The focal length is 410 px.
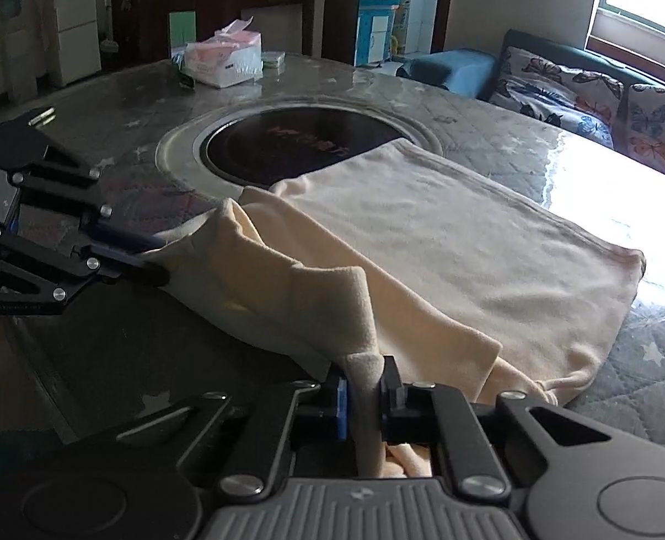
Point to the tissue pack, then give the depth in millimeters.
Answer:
(224, 62), 579 millimeters

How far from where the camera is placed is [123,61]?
3.62 metres

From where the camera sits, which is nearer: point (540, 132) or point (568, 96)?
point (540, 132)

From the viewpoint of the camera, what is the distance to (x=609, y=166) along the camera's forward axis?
0.46 metres

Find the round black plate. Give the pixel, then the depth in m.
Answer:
(285, 145), 0.437 m

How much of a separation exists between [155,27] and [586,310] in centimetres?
433.1

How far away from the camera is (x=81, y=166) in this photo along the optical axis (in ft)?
0.73

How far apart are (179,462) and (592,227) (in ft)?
1.30

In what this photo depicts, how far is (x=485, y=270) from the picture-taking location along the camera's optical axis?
10.83 inches

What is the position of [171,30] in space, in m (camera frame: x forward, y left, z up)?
(3.148, 1.534, 2.213)

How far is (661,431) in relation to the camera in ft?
0.57

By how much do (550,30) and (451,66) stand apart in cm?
82.9

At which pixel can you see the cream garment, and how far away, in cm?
(450, 244), 29.7 cm

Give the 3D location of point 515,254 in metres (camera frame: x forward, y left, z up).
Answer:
(0.290, -0.138, 0.012)

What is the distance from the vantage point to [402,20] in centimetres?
372.4

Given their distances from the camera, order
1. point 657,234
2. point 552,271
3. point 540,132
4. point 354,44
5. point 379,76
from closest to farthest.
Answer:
point 552,271, point 657,234, point 540,132, point 379,76, point 354,44

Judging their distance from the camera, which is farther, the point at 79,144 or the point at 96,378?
the point at 79,144

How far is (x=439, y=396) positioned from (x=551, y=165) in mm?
455

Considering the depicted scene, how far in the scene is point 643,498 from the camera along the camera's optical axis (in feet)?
0.14

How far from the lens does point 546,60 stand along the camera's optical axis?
158.0 centimetres
